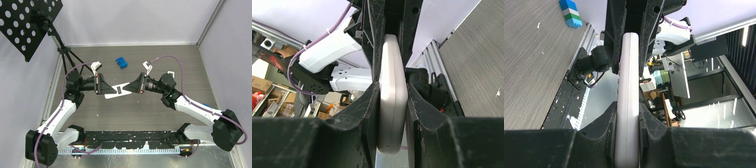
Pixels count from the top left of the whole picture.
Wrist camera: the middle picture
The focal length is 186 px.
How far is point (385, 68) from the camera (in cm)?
13.4
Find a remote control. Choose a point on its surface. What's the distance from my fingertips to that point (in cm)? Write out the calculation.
Where the fingertips would meet: at (392, 86), depth ≈ 14.9 cm
Remote control: at (391, 65), depth ≈ 13.8 cm
Ahead = object depth - fingertip depth = 13.8 - 14.9 = -1.1 cm
Right of the fingertips ≈ 0.0 cm
Down from the fingertips ≈ -1.7 cm
Distance = sqrt(ahead^2 + right^2 + down^2) = sqrt((-1.1)^2 + 0.0^2 + (-1.7)^2) = 2.0 cm
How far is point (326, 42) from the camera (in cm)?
39.4
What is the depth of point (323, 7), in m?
0.665
